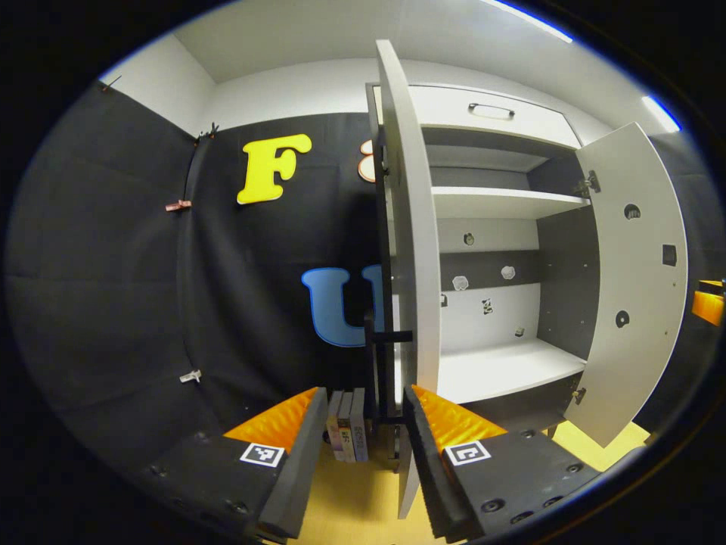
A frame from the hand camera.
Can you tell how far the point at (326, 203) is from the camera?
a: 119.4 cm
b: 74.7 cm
b
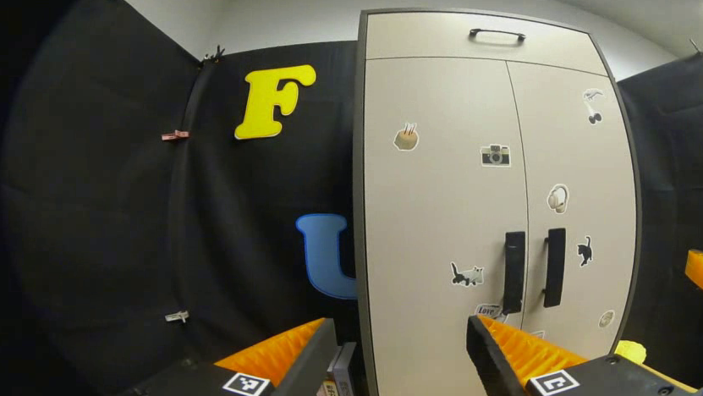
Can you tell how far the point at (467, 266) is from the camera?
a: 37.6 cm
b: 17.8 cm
a
